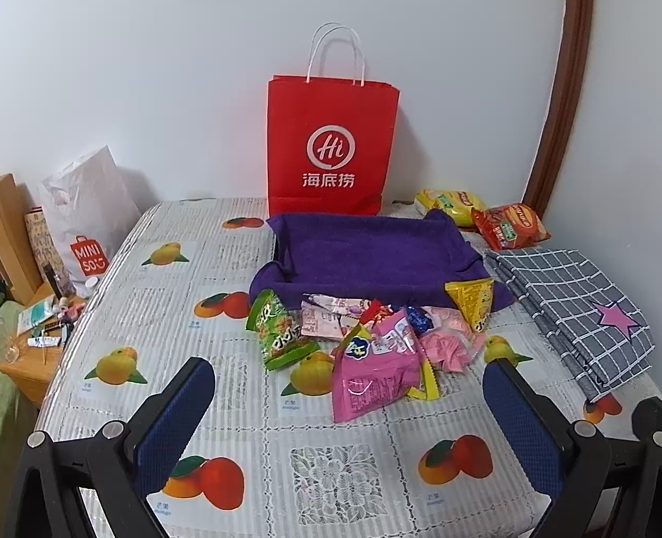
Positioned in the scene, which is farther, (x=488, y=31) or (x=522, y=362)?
(x=488, y=31)

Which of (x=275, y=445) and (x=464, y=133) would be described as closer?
(x=275, y=445)

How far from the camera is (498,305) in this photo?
0.446 meters

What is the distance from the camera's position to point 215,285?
1.502 ft

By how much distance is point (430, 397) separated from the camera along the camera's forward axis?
1.043 feet

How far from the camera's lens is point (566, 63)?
1.688 feet

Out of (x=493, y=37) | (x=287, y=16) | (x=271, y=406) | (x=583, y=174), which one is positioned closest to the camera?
(x=271, y=406)

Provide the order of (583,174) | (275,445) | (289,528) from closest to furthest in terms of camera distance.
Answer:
(289,528)
(275,445)
(583,174)

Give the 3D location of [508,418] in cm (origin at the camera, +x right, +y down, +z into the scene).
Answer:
(5.6, 4.8, 8.4)

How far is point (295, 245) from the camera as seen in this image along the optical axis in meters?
0.549

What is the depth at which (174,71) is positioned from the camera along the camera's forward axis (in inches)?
19.99

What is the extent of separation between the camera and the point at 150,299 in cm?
41.9

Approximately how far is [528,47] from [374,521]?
923mm

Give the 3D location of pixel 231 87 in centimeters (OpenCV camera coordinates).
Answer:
(-20.5, -36.4, 55.3)

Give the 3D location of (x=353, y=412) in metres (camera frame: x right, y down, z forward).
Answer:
(0.021, 0.143, 0.299)

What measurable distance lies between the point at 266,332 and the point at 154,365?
0.148 m

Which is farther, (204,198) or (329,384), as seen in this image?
(204,198)

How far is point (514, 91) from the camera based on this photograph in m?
0.600

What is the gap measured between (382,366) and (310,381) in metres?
0.089

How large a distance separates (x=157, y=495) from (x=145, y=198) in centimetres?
65.7

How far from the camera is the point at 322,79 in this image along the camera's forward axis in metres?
0.554

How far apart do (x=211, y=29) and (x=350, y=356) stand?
0.629 metres

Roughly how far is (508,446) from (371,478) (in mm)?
155
